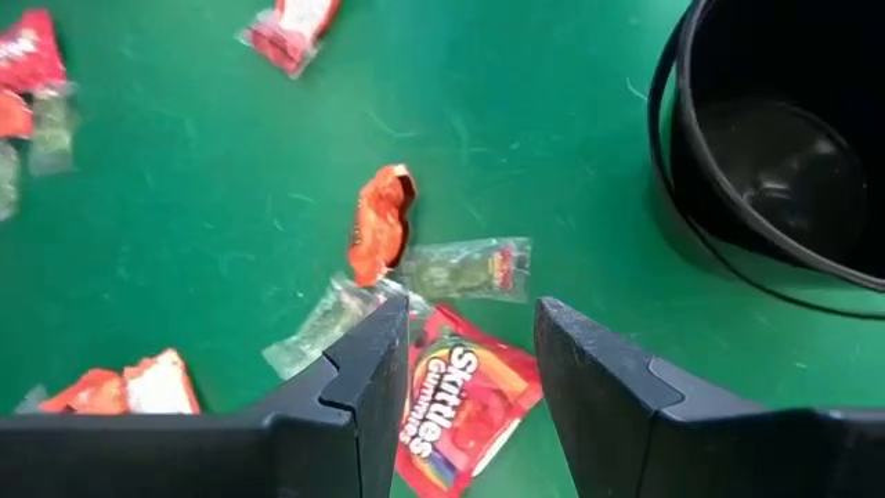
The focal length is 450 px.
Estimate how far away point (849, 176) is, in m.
0.24
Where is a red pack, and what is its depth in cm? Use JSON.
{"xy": [474, 389], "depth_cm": 24.6}
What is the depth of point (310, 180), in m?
0.31
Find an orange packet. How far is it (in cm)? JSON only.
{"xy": [379, 235], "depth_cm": 26.6}
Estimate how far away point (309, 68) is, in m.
0.33
